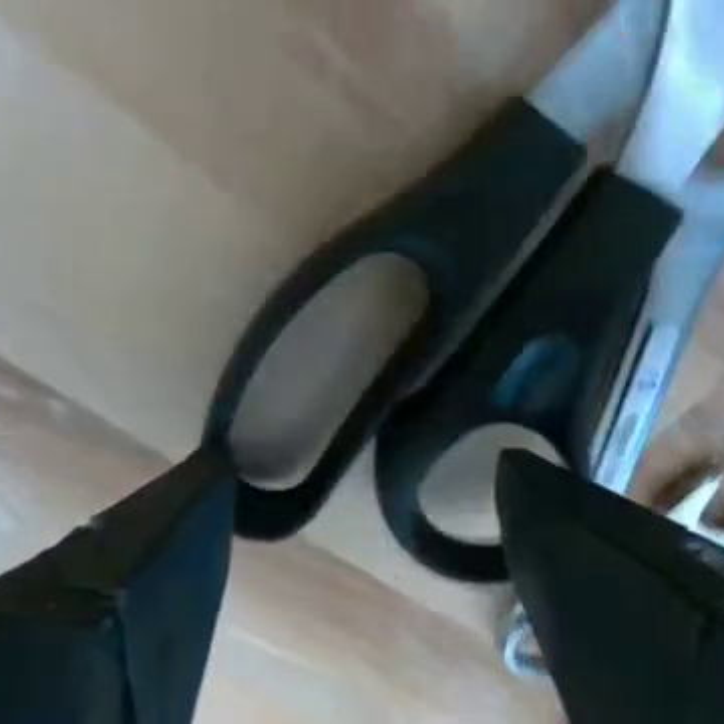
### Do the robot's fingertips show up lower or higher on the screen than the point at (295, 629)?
The robot's fingertips are higher in the 2D image.

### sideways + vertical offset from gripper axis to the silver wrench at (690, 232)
The gripper should go 49 millimetres right and 40 millimetres up.

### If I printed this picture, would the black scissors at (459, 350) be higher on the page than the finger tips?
Yes.

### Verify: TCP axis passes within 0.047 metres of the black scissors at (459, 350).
Yes.

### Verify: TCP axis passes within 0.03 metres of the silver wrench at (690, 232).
No.

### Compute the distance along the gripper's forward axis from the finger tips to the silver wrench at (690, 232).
The silver wrench at (690, 232): 5 millimetres.

